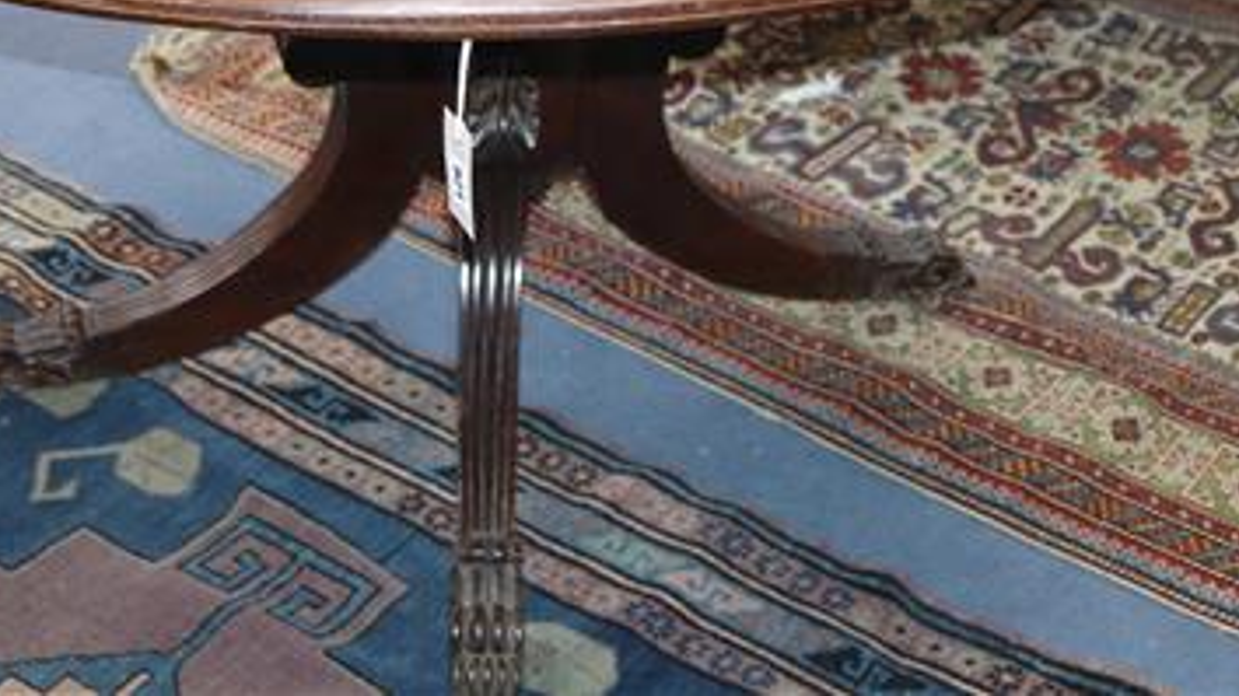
What would the price tag on table measure tip to tip (feet)?
Answer:
0.4 feet
What depth would a depth sensor at the camera report for the price tag on table (feet)?
Answer:
7.2 feet
